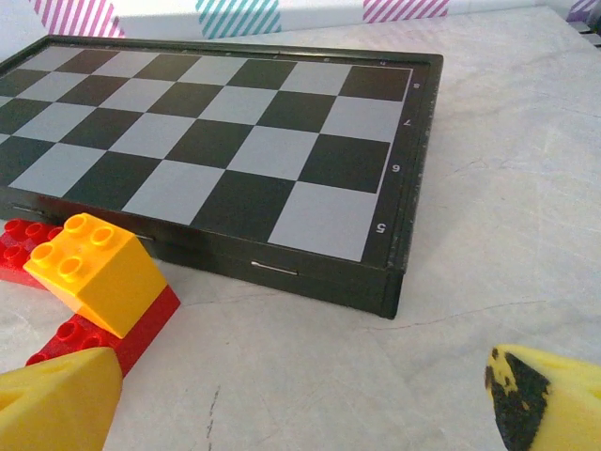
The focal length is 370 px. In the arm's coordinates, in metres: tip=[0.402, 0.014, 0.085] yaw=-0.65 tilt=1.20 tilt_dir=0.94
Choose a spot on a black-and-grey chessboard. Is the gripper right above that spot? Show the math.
Black-and-grey chessboard: pixel (216, 141)
Spot straight below the gripper: (316, 437)
Offset right in the image: about -0.050 m
Offset up in the image: about 0.143 m
Image right, in the arm's axes = (cos(yaw), sin(yaw)) = (cos(-0.65), sin(-0.65)) = (0.796, -0.605)
Image up, in the arm's axes = (-sin(yaw), cos(yaw)) = (0.605, 0.796)
Move = offset right * image right + offset up * image up = -0.050 * (0.796, -0.605) + 0.143 * (0.605, 0.796) = (0.047, 0.144) m
Goal = tip + move = (0.402, 0.014) + (0.047, 0.144) = (0.449, 0.158) m
Distance to move = sqrt(0.047^2 + 0.144^2) = 0.151 m
Lined up (within 0.02 m)? 0.151 >= 0.02, so no
